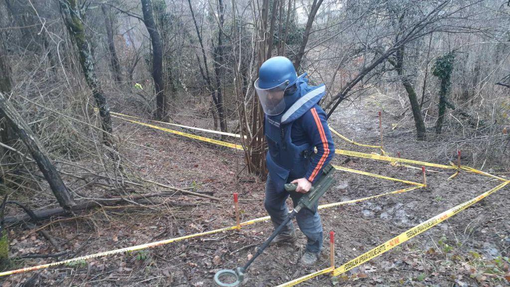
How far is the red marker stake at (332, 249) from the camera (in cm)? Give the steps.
Opposite edges: (332, 231), (331, 267)
Real size ≈ 35.9 cm
Apparent size = √((332 - 331)² + (267 - 231)²) = 36 px
Focal length ≈ 320 px
Distance = focal length · real size / apparent size = 320 · 35.9 / 36 = 319.1 cm
